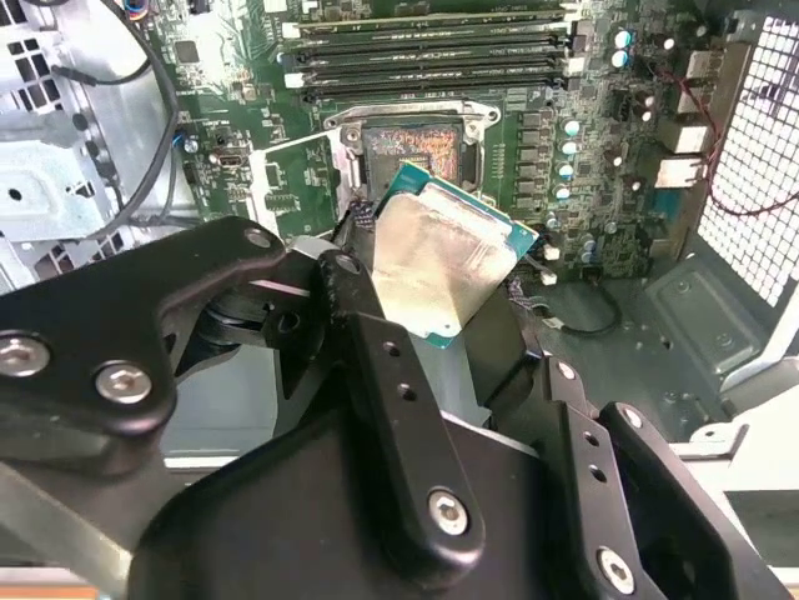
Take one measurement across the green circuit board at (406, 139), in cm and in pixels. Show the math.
True size ≈ 28.2 cm
Opposite edges: (184, 139), (661, 139)
Size in the image = 661 - 184 = 477 px
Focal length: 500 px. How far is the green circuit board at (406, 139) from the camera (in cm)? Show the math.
Distance from the camera = focal length × true size / size in the image = 500 × 28.2 / 477 = 29.6 cm
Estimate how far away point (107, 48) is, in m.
0.280
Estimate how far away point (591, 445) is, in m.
0.090
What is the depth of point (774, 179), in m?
0.221
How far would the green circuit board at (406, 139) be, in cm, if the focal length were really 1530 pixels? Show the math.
Distance from the camera = focal length × true size / size in the image = 1530 × 28.2 / 477 = 90.5 cm
